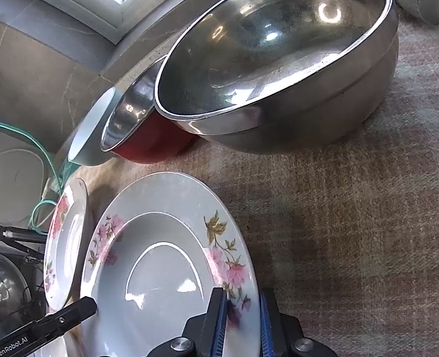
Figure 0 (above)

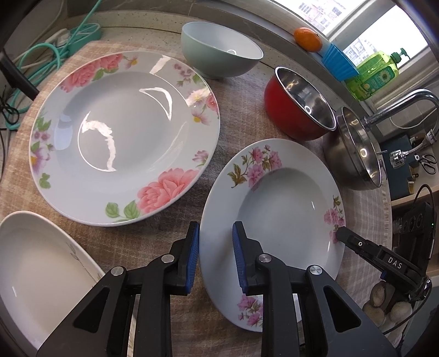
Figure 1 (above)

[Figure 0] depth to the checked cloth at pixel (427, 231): 90 mm
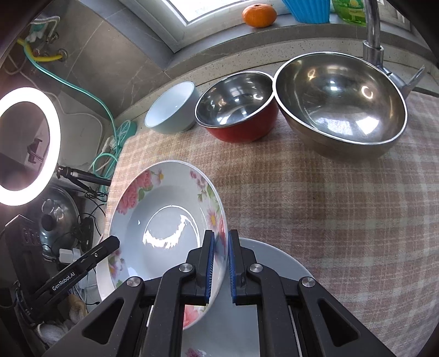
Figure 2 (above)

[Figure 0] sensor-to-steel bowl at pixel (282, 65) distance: 163 mm
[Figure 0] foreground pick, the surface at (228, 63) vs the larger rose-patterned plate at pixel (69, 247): the surface at (228, 63)
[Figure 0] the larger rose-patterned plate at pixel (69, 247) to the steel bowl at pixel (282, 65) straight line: 364 mm
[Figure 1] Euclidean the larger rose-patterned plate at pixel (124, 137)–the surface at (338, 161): 266 mm
